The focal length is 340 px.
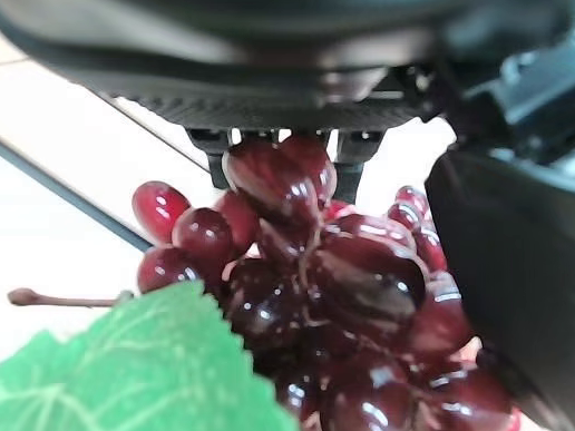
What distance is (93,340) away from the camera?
0.06 metres

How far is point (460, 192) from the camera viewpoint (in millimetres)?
63

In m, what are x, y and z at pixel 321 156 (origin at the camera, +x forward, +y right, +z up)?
(0.101, 0.010, 0.018)

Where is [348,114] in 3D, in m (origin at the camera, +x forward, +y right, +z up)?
(0.075, 0.013, 0.022)

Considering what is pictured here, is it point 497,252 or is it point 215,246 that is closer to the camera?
point 497,252

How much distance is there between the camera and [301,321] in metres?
0.09

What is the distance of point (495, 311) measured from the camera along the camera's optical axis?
0.07m

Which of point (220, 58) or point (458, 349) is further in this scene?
point (458, 349)

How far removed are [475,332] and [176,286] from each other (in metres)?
0.07

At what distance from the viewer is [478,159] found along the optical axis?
58 mm

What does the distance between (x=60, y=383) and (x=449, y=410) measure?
0.08m

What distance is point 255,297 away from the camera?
3.30 inches

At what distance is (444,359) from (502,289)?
0.02m

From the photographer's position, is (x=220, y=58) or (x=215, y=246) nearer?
(x=220, y=58)

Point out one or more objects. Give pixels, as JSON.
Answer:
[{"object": "grapes", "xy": [341, 289]}]

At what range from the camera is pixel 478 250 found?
65 millimetres

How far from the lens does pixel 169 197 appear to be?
0.11 metres

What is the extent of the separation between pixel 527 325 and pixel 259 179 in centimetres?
6.8
